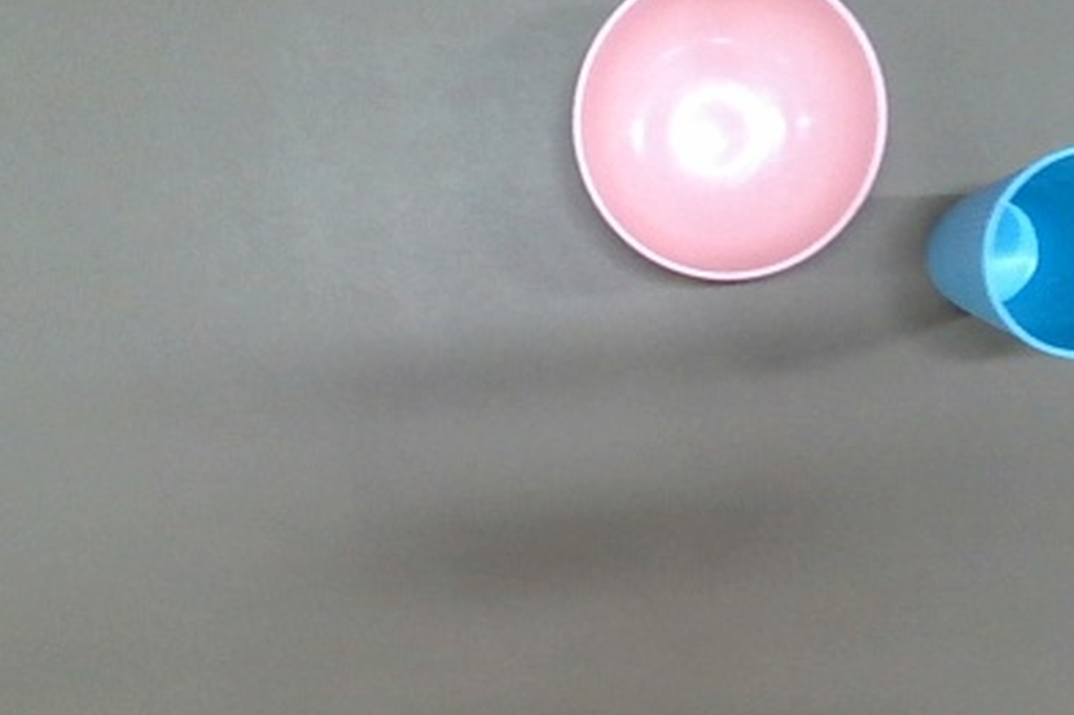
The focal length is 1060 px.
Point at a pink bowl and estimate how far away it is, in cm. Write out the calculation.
Location: (727, 108)
Edges: (573, 119), (886, 119)
Span in the image = 886 − 573 = 313 px
Physical span ≈ 13.5 cm
Distance = focal length × physical span ÷ span in the image = 1060 × 13.5 ÷ 313 = 45.7 cm
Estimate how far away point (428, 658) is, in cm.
55.0
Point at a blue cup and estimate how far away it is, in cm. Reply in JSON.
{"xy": [1069, 253], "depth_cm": 48.6}
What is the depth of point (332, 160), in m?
0.509
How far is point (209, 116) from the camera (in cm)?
50.5
